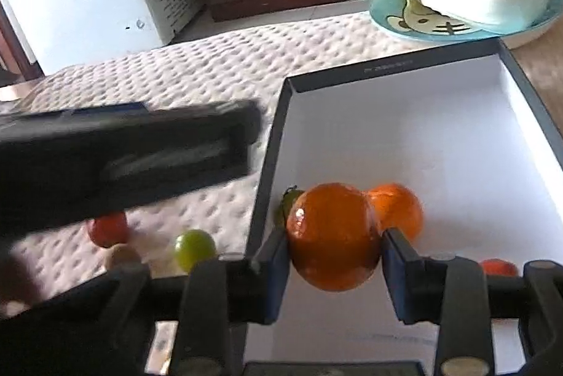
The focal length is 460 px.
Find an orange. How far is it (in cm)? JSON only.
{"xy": [334, 235], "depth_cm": 13.4}
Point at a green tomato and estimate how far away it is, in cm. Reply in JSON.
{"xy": [194, 246], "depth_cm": 26.3}
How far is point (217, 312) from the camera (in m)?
0.072
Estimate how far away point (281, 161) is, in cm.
30.6
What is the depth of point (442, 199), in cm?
27.2
